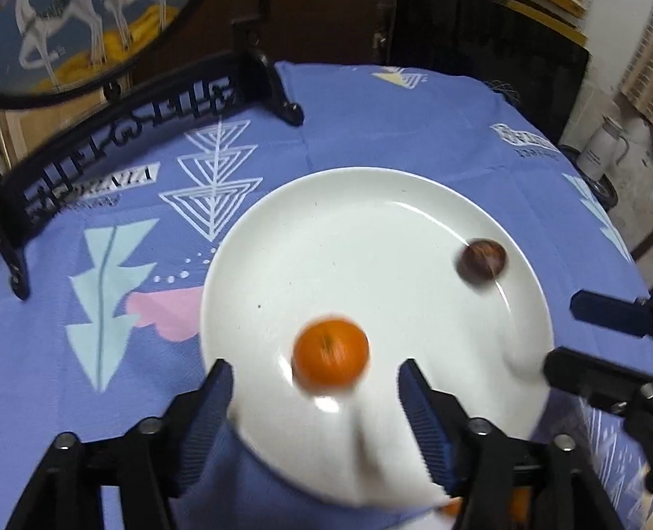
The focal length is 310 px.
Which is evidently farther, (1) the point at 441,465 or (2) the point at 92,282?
(2) the point at 92,282

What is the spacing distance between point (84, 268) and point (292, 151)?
9.69 inches

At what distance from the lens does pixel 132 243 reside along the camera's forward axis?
0.244m

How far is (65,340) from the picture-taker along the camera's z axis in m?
0.189

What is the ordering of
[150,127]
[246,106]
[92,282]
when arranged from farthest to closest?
1. [246,106]
2. [150,127]
3. [92,282]

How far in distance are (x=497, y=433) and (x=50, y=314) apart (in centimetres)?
32.9

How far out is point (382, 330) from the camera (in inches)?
8.32

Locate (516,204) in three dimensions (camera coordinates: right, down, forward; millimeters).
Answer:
(217, -73, 303)

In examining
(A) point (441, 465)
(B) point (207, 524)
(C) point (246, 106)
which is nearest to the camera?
(A) point (441, 465)

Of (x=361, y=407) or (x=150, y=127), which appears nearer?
(x=361, y=407)

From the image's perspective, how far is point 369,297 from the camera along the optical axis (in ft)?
0.736

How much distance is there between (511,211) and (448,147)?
0.113 meters

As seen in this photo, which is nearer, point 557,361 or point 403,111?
point 557,361

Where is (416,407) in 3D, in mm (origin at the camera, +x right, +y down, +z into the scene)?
(30, 47, 92)

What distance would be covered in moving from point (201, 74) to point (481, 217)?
33.2 centimetres

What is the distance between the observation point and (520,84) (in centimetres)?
122.8

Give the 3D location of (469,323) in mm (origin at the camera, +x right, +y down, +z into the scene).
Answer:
(111, 43, 219)

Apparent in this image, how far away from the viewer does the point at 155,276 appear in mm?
227

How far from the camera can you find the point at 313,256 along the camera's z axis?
0.238 meters

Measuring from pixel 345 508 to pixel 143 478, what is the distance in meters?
0.154

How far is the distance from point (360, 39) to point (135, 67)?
35.70 inches

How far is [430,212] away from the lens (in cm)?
26.6

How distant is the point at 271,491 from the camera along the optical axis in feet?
0.500
